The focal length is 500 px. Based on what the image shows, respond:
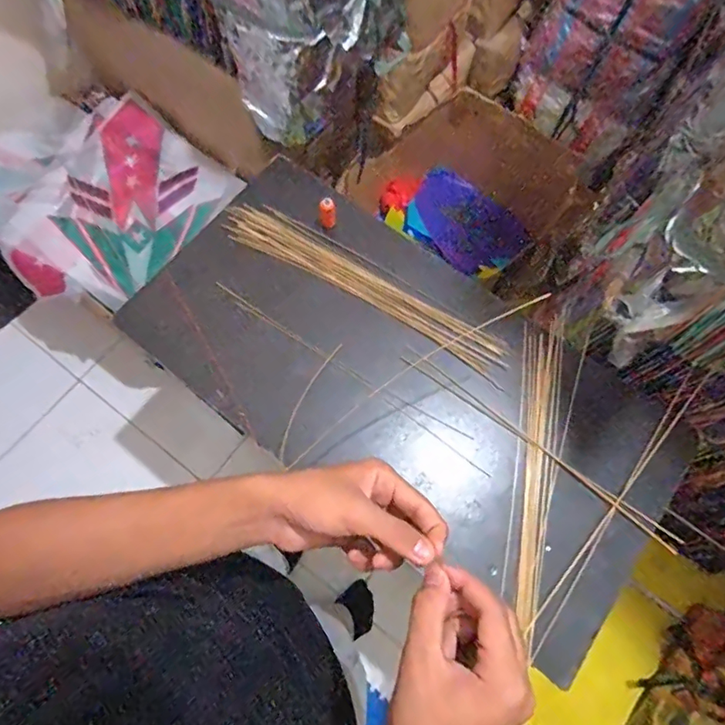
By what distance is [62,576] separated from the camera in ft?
1.169

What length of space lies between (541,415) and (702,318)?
266 millimetres

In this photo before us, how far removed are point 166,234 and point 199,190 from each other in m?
0.122

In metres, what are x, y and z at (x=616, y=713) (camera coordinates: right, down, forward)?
(0.638, 0.882, 1.271)

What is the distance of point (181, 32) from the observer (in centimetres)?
94.7

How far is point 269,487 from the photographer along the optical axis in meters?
0.374

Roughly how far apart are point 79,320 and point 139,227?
0.507m

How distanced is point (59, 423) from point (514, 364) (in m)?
1.306

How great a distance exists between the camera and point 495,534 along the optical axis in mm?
679

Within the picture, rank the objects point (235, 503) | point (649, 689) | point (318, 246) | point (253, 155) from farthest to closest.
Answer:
point (649, 689), point (253, 155), point (318, 246), point (235, 503)

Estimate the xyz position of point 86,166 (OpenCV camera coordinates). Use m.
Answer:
(-0.618, -0.438, 1.126)

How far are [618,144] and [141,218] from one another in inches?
51.23

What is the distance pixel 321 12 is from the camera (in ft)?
2.487

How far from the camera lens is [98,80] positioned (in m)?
1.107

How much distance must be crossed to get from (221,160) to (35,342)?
0.822m

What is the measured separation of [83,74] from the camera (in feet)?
3.482

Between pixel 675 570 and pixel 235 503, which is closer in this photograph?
pixel 235 503

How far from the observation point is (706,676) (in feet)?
3.629

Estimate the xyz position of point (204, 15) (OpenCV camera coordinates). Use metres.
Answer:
(-0.276, -0.604, 0.874)

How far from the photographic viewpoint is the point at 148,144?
1145 millimetres

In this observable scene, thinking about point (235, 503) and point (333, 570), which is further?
point (333, 570)

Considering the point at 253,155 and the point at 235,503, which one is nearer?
the point at 235,503

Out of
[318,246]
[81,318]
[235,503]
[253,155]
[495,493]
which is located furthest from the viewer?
[81,318]
